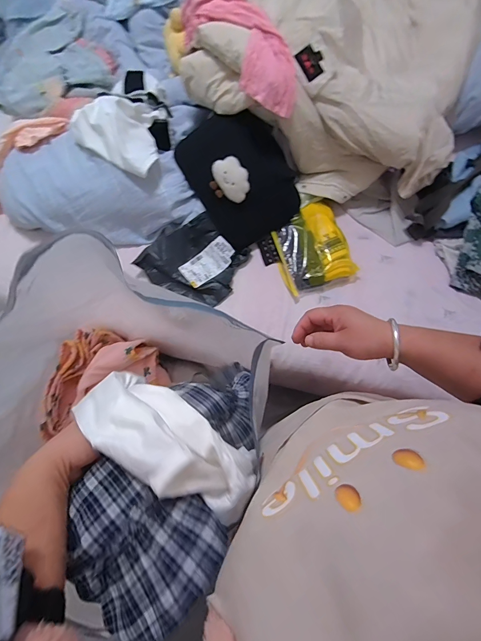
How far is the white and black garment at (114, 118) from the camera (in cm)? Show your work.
Edges: (78, 144), (159, 84)
Actual size ≈ 25.3 cm
Size in the image = √((159 - 78)² + (144 - 84)²) = 101 px
Focal length ≈ 330 px
Distance = focal length × actual size / size in the image = 330 × 25.3 / 101 = 82.7 cm
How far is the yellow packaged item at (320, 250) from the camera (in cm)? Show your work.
Edges: (313, 200), (347, 279)
Actual size ≈ 23.3 cm
Size in the image = √((347 - 313)² + (279 - 200)²) = 86 px
Distance = focal length × actual size / size in the image = 330 × 23.3 / 86 = 89.4 cm
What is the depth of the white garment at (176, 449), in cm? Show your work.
Edges: (87, 393), (248, 500)
Actual size ≈ 21.4 cm
Size in the image = √((248 - 87)² + (500 - 393)²) = 193 px
Distance = focal length × actual size / size in the image = 330 × 21.4 / 193 = 36.6 cm
